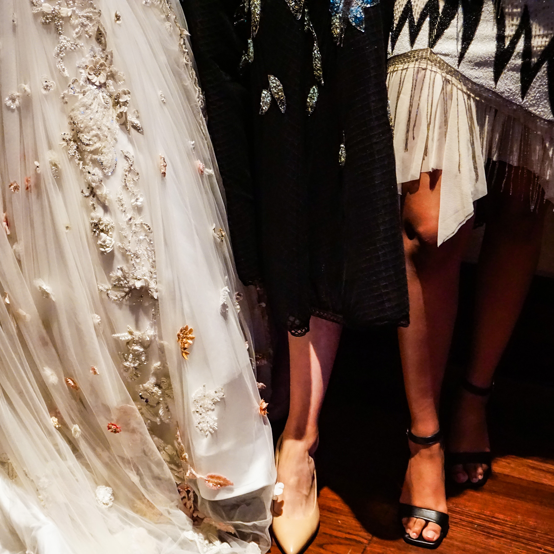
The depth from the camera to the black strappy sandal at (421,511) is 1.44 m.
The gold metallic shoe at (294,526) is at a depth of 1.42 m.
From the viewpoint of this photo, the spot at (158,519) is 1.37 m away.
